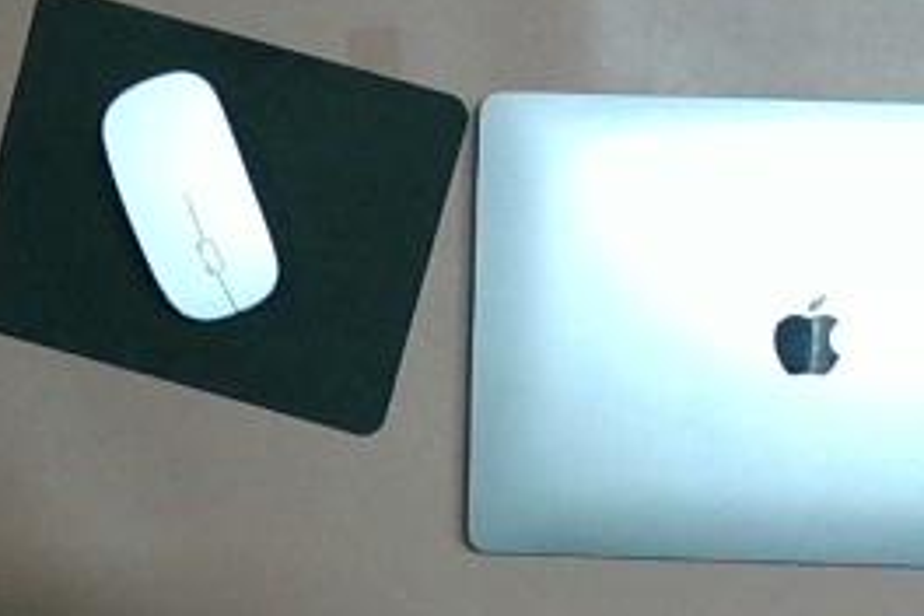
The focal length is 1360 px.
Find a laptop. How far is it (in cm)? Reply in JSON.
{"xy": [789, 334], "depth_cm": 62.3}
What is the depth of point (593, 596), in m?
0.643
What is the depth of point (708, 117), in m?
0.615
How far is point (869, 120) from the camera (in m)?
0.614
